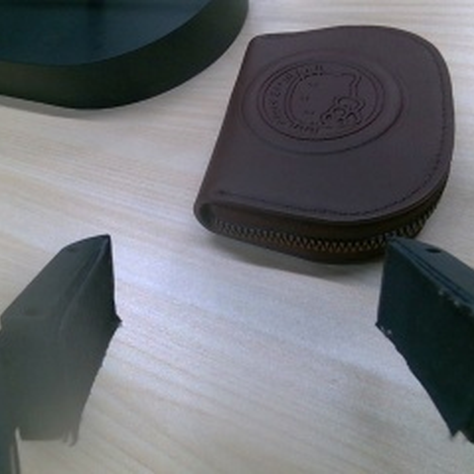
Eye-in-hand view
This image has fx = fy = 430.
Pick the farther one: the brown zip pouch at column 326, row 176 or the tray at column 6, row 44.
[A] the brown zip pouch [B] the tray
Answer: [B]
Wider than 0.058 m? I mean the brown zip pouch at column 326, row 176.
[A] Yes [B] No
Answer: [A]
